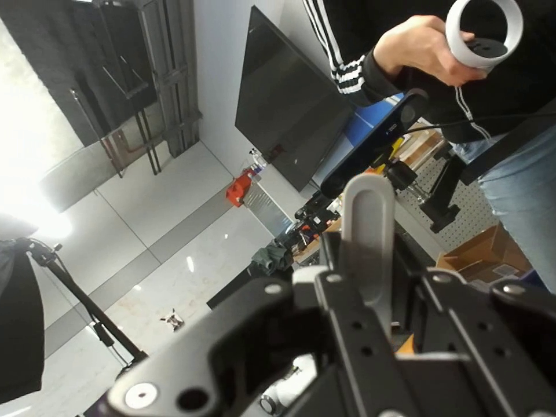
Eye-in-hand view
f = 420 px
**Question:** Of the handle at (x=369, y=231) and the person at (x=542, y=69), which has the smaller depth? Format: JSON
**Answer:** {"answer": "handle"}

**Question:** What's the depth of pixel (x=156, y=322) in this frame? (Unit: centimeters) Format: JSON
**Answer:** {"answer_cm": 511.8}

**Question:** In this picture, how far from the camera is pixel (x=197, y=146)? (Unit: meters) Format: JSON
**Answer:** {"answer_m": 5.844}

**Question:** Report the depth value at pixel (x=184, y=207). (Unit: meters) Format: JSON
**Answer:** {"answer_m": 5.570}

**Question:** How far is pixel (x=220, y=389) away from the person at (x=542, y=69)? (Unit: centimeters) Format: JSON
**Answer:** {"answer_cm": 73.0}

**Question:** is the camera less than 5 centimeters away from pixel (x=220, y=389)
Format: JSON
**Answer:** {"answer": false}

